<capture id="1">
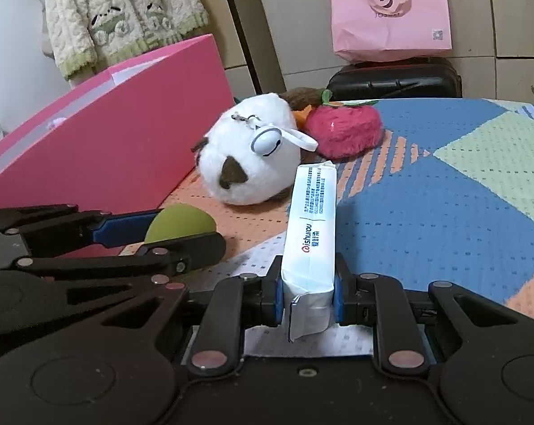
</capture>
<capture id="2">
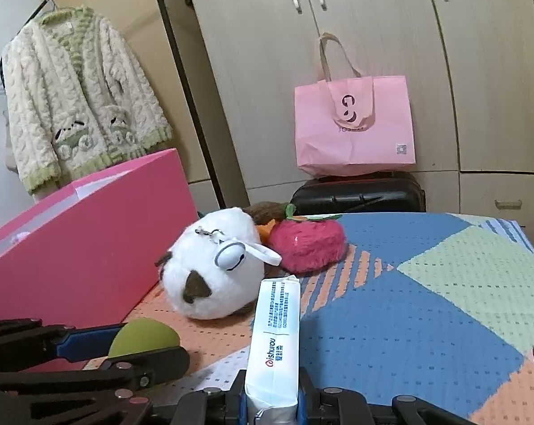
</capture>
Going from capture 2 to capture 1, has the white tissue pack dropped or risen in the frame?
Risen
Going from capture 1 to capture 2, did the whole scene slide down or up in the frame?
Down
